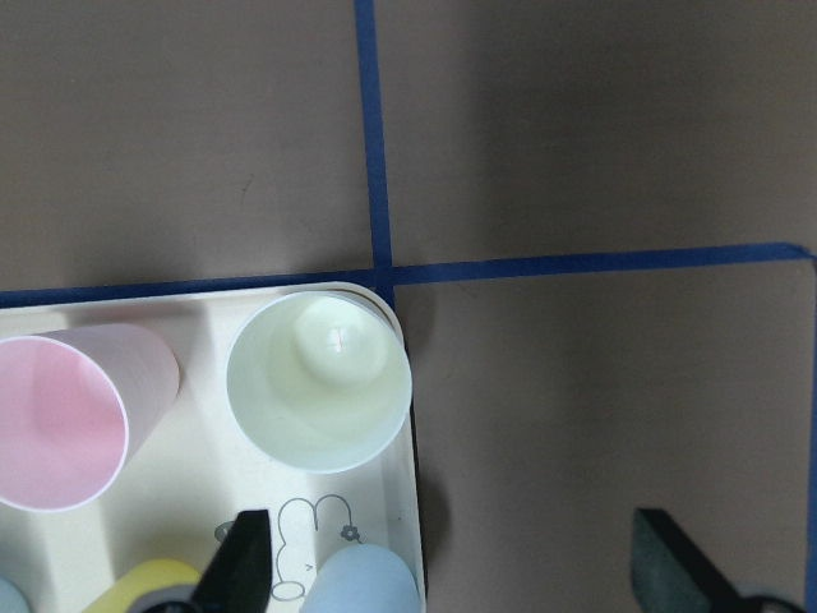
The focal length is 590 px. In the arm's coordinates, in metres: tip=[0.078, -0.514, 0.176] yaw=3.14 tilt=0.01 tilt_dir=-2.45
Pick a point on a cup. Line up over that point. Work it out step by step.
Cup: at (86, 392)
Going straight down, the gripper lands at: (434, 379)
Offset right in the image: about -0.182 m
Offset up in the image: about 0.002 m
Image right, in the arm's axes = (cos(yaw), sin(yaw)) = (cos(3.14), sin(3.14)) = (-1.000, 0.002)
Image up, in the arm's axes = (-sin(yaw), cos(yaw)) = (-0.002, -1.000)
Move = offset right * image right + offset up * image up = -0.182 * (-1.000, 0.002) + 0.002 * (-0.002, -1.000) = (0.182, -0.002) m
Target = tip + move = (0.078, -0.514) + (0.182, -0.002) = (0.260, -0.516) m
Distance to move = sqrt(0.182^2 + (-0.002)^2) = 0.182 m
Lined up before the move (within 0.02 m)? 0.182 >= 0.02, so no
